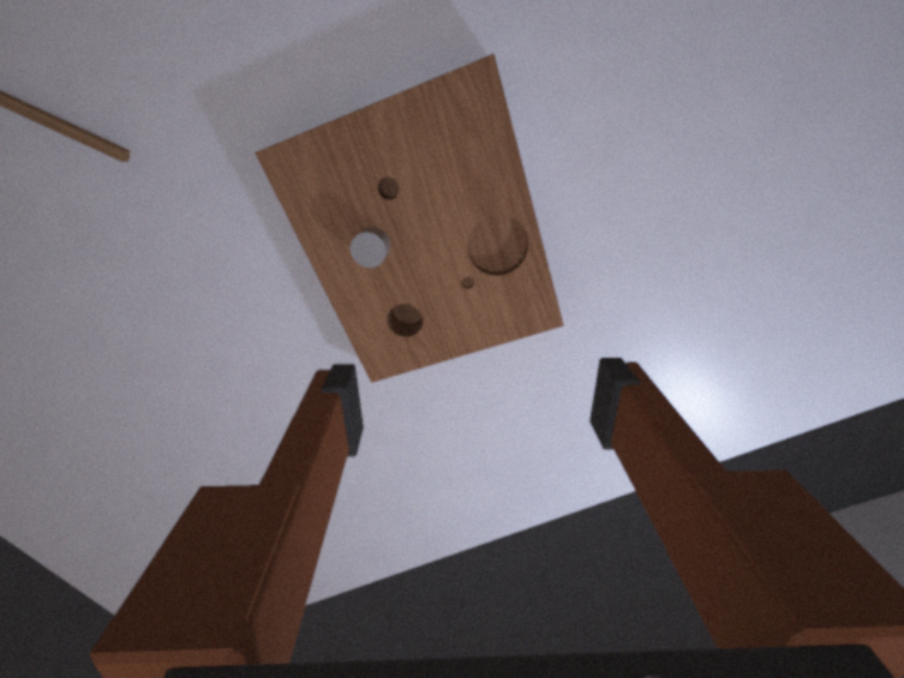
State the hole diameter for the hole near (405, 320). 33 millimeters.
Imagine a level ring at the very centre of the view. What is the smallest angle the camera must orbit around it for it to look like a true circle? 26°.
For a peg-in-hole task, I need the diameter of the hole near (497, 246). 51 millimeters.
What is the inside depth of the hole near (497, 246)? 12 millimeters.
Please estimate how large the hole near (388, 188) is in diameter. 17 millimeters.
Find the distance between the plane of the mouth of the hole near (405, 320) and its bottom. 32 millimeters.
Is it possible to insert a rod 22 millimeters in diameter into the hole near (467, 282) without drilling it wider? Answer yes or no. No.
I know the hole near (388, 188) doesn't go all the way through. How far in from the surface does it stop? 18 millimeters.
